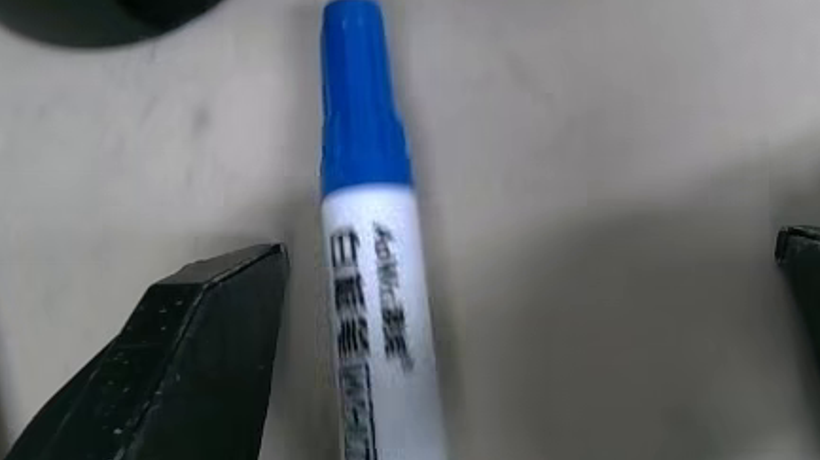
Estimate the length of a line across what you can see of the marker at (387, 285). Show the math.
Physical size ≈ 1.2 cm
Opposite edges: (330, 292), (425, 281)
Size in the image = √((425 - 330)² + (292 - 281)²) = 96 px
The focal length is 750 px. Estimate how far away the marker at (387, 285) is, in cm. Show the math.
Distance from the camera = focal length · physical size / size in the image = 750 · 1.2 / 96 = 9.4 cm
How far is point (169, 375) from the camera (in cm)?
6.6
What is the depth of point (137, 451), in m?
0.060
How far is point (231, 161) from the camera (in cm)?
11.1
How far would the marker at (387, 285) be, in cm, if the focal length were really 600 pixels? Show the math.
Distance from the camera = focal length · physical size / size in the image = 600 · 1.2 / 96 = 7.5 cm
